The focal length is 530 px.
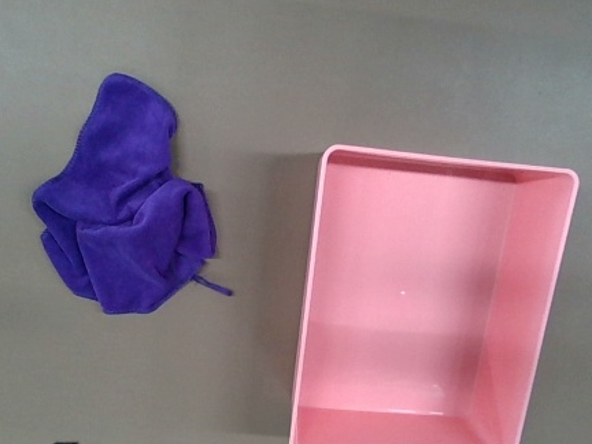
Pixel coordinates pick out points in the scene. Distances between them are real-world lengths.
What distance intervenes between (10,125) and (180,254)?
221 mm

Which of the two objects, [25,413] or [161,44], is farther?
[25,413]

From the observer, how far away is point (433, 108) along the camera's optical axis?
0.579 metres

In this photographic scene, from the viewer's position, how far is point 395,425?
609 mm

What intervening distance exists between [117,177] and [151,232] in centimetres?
7.2

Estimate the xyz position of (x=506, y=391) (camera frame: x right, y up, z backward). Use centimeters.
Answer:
(22.9, -18.4, -56.9)

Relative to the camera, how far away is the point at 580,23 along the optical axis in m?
0.576

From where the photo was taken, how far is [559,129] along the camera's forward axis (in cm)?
59.2

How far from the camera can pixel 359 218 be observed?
59.0cm

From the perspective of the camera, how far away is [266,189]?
580 mm

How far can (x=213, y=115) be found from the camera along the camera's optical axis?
564 millimetres

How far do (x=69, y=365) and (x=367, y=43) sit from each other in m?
0.487

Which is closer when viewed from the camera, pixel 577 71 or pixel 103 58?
pixel 103 58

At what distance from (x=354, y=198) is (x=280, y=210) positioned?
3.22 inches

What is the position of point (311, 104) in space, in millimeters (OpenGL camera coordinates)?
(16, 122, -569)

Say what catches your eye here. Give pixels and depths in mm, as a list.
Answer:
- pink bin (418, 303): 612 mm

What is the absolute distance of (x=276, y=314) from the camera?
0.603 m

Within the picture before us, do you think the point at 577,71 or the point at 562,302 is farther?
the point at 562,302
